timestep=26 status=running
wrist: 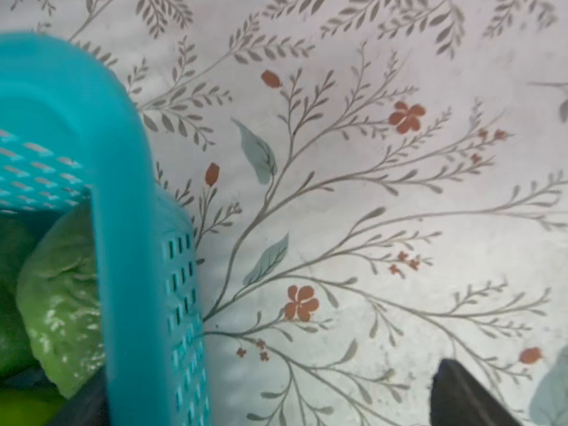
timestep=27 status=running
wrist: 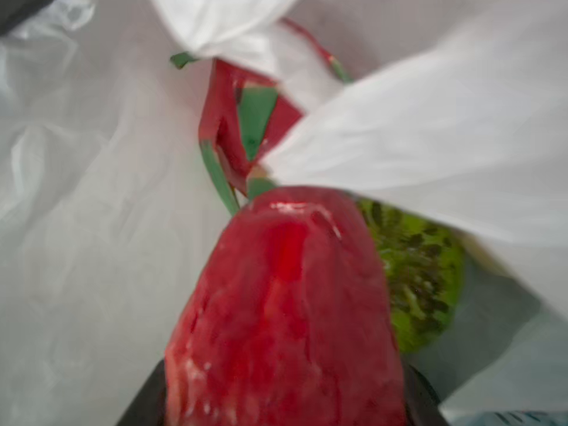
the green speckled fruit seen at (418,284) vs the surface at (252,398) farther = green speckled fruit seen at (418,284)
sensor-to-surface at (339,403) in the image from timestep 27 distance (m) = 0.071
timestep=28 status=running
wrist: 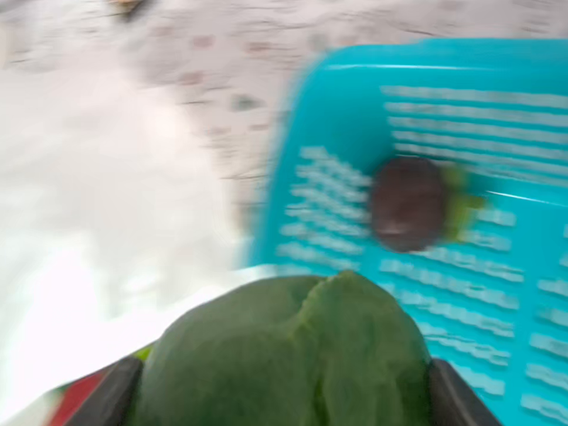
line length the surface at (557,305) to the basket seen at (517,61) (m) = 0.141
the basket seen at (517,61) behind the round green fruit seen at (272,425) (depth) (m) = 0.094
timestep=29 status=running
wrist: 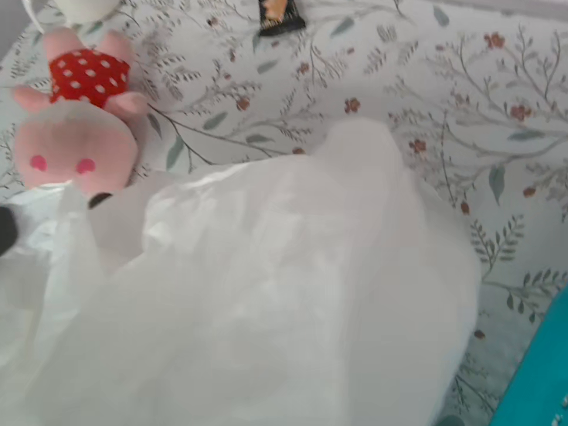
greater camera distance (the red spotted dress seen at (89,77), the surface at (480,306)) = red spotted dress seen at (89,77)
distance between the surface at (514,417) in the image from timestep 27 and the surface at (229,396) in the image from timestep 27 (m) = 0.218
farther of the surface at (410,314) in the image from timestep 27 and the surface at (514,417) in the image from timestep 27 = surface at (514,417) in the image from timestep 27
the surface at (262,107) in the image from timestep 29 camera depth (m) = 0.423
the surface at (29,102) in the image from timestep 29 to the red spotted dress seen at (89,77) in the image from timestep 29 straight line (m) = 0.068
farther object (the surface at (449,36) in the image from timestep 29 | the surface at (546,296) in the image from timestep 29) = surface at (449,36) in the image from timestep 29
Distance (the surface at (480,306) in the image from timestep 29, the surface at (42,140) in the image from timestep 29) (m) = 0.404
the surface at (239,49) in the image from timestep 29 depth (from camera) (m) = 0.460
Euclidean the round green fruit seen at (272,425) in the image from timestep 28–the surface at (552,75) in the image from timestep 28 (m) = 0.170
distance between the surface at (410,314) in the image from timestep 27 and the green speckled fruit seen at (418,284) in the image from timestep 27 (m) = 0.013
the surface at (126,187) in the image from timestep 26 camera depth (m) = 0.085
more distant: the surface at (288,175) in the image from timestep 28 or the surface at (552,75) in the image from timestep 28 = surface at (288,175) in the image from timestep 28
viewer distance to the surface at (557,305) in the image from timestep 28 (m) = 0.235
